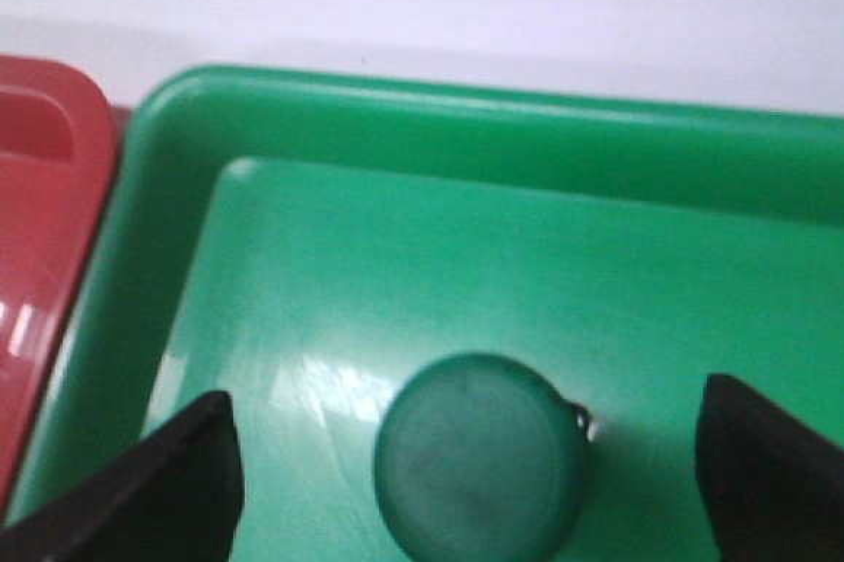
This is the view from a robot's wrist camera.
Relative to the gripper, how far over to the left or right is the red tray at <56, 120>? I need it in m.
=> left: 0.136 m
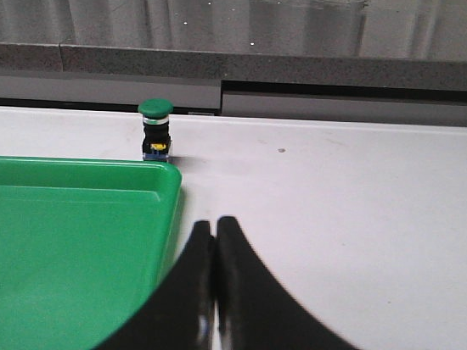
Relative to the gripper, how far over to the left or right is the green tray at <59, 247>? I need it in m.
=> left: 0.138 m
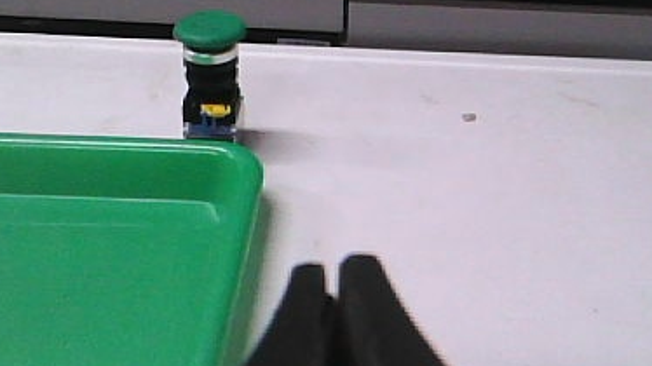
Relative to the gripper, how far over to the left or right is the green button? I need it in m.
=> left: 0.065 m
